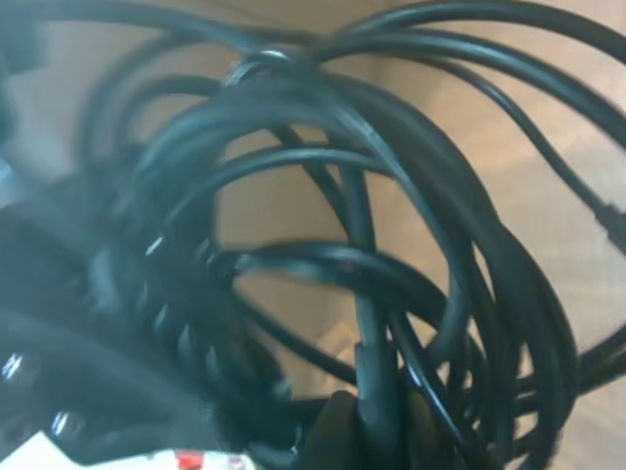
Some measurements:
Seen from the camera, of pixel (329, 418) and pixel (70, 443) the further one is pixel (70, 443).
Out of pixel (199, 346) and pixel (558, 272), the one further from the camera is pixel (558, 272).
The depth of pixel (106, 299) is thirteen centimetres.
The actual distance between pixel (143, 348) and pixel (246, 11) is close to eighty-five centimetres.
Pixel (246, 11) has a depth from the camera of eighty-eight centimetres.
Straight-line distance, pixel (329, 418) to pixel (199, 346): five centimetres.
